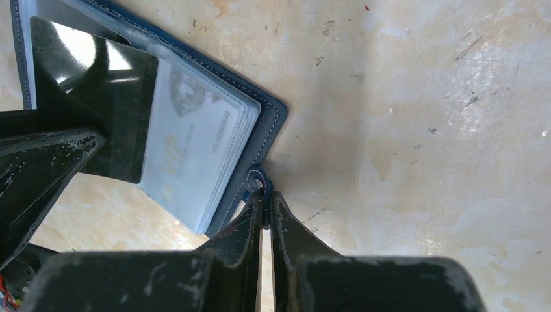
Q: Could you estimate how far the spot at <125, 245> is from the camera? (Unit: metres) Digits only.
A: 0.227
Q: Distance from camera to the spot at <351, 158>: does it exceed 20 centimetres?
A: no
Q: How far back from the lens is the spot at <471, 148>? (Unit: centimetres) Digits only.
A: 11.2
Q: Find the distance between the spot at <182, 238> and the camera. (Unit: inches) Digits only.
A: 7.8
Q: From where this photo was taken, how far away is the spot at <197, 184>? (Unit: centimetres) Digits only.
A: 15.4
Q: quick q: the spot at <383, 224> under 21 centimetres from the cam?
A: yes
